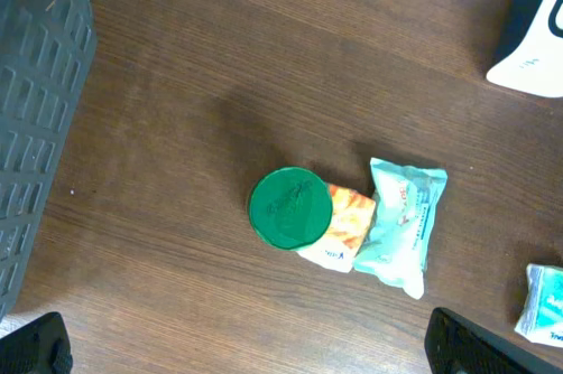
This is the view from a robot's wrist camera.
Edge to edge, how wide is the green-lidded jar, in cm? 6.5 centimetres
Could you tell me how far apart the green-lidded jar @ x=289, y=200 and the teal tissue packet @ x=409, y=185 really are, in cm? 13.1 centimetres
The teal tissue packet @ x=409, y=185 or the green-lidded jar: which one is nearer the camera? The green-lidded jar
